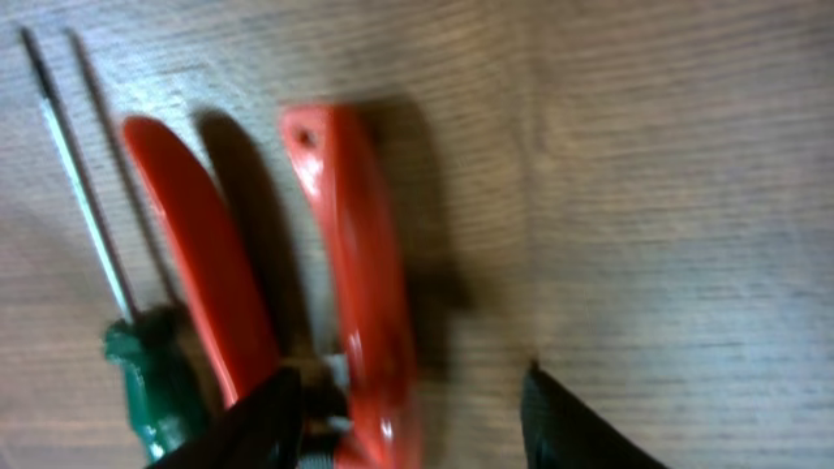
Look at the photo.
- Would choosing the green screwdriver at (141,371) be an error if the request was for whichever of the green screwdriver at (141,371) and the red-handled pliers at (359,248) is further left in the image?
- no
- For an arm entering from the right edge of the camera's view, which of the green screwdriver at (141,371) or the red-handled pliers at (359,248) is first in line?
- the red-handled pliers
